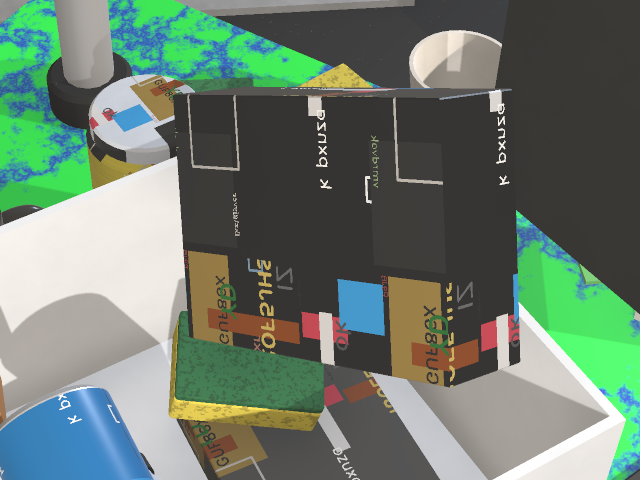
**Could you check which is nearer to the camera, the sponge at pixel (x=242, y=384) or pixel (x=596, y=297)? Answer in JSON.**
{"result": "sponge at pixel (x=242, y=384)"}

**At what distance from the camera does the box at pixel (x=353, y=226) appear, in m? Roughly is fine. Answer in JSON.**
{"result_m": 0.77}

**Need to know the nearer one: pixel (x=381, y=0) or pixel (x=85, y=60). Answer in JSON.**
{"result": "pixel (x=85, y=60)"}

